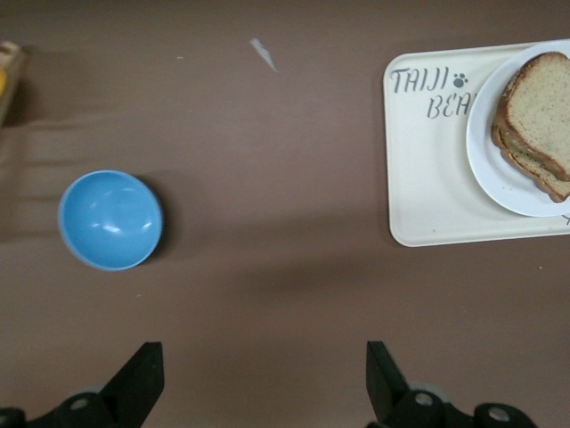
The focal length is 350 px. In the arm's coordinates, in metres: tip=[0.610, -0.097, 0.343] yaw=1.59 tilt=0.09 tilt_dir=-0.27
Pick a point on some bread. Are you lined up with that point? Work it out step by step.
Bread: at (531, 125)
Spot straight below the gripper: (286, 218)
Gap right in the image ~ 0.303 m
Gap up in the image ~ 0.121 m
Image right, in the arm's axes = (cos(yaw), sin(yaw)) = (cos(1.59), sin(1.59)) = (-0.019, 1.000)
Image up, in the arm's axes = (-sin(yaw), cos(yaw)) = (-1.000, -0.019)
Move = gap right * image right + gap up * image up = 0.303 * (-0.019, 1.000) + 0.121 * (-1.000, -0.019) = (-0.127, 0.301) m
Goal = tip + move = (0.610, -0.097) + (-0.127, 0.301) = (0.483, 0.204) m
Distance to move = sqrt((-0.127)**2 + 0.301**2) = 0.327 m
Lined up (within 0.02 m)? 0.327 >= 0.02, so no
